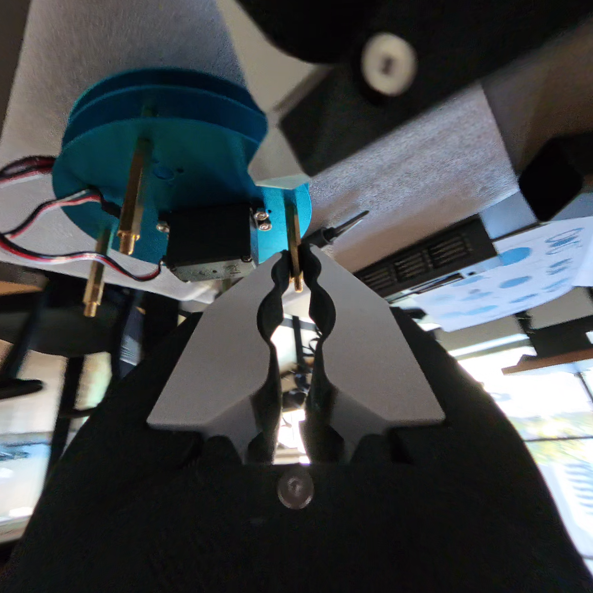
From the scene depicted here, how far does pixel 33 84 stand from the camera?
0.126 meters

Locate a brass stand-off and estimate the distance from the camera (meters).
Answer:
(294, 241), 0.143 meters

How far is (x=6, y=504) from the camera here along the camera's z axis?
483.8cm

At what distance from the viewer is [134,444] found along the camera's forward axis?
6.3 centimetres

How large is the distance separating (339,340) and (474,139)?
6.90 inches

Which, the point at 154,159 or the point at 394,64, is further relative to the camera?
the point at 154,159

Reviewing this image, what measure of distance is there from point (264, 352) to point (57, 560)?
0.163 ft

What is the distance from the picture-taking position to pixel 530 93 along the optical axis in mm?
157

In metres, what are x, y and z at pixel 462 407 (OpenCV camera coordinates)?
(0.037, 0.024, 0.068)

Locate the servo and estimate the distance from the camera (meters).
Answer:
[209, 241], 0.140 meters

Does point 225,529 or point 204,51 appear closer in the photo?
point 225,529

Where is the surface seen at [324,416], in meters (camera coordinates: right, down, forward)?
(0.007, 0.030, 0.078)

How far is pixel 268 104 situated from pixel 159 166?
0.222 feet

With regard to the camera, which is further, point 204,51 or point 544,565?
point 204,51

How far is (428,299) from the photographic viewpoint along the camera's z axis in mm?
443

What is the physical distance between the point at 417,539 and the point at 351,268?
0.932 ft

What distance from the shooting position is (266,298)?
0.101 m

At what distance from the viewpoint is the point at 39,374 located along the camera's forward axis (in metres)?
2.927

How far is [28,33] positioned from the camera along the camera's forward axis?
10.9cm
